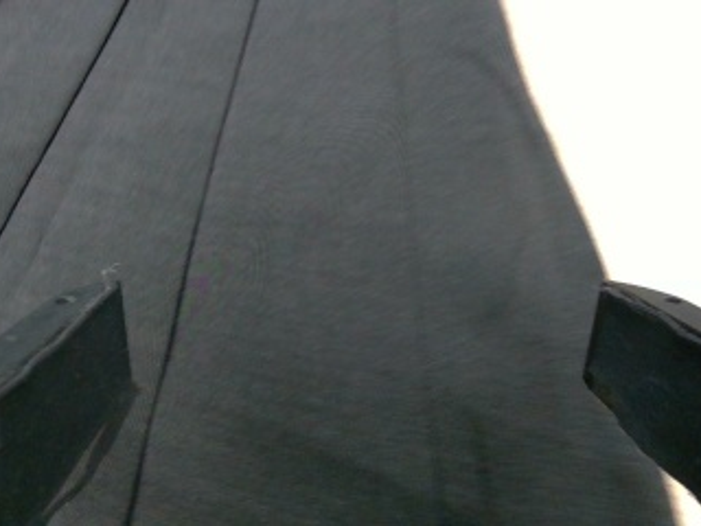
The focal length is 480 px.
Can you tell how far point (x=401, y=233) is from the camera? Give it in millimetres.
156 millimetres

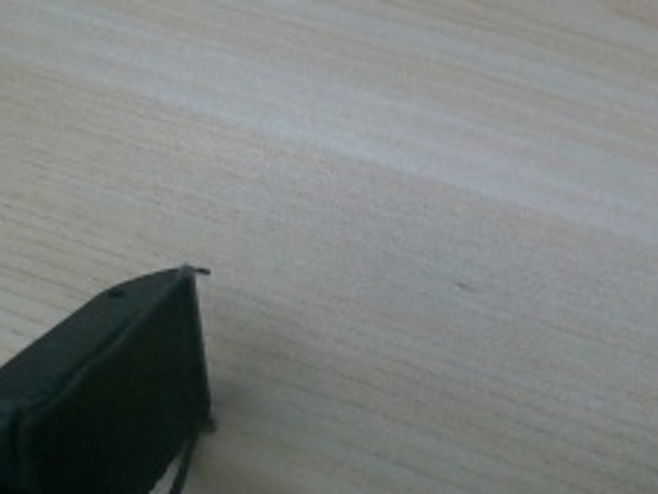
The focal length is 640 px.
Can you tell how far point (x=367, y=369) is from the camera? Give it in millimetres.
125 millimetres

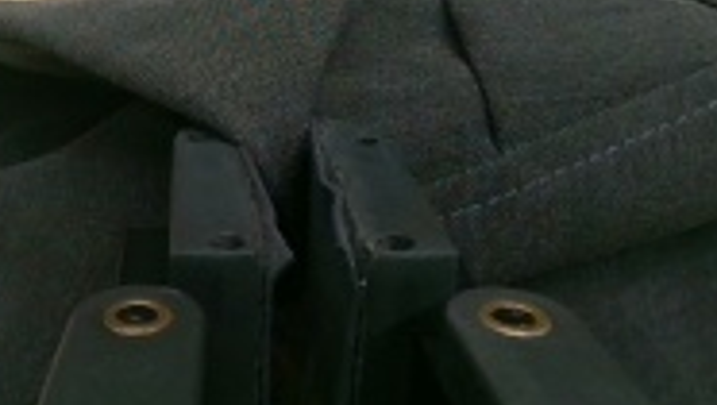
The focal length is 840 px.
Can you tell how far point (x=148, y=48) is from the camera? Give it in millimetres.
126 millimetres

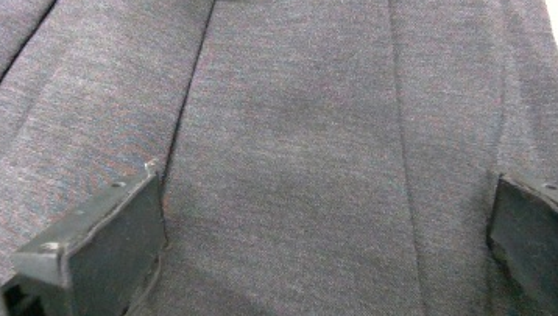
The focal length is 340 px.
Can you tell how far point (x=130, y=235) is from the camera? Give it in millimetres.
75 millimetres

